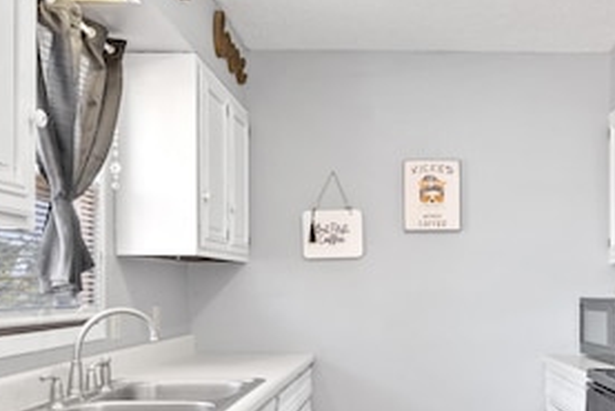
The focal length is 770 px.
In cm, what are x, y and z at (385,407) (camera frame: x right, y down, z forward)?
(41, 106, 395)

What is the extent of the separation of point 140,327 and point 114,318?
0.32 m

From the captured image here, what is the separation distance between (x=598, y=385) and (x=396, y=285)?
1.45m

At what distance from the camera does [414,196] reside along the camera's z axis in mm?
4024

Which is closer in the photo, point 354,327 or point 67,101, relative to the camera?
point 67,101

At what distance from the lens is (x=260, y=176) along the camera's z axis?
4140 mm

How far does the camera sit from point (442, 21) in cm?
366

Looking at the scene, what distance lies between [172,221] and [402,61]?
5.60 ft

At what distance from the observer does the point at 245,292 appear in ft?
13.4

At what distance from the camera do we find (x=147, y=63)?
3.07 m

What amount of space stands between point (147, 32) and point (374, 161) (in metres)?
1.58

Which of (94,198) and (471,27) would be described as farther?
(471,27)

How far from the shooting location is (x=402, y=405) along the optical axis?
155 inches

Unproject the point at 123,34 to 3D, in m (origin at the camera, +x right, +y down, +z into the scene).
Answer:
(-0.63, -0.59, 2.87)

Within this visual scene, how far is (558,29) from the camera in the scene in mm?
3720

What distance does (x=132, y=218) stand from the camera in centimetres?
306

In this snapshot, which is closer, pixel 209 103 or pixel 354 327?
pixel 209 103

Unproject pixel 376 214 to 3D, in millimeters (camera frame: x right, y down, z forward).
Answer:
(369, 52, 4063)

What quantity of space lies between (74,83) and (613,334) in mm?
2325

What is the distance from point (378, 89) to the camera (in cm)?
413

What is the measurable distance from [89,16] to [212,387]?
4.29 ft

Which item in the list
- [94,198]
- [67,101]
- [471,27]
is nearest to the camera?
[67,101]

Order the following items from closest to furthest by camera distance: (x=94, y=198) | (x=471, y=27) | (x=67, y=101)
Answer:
(x=67, y=101)
(x=94, y=198)
(x=471, y=27)
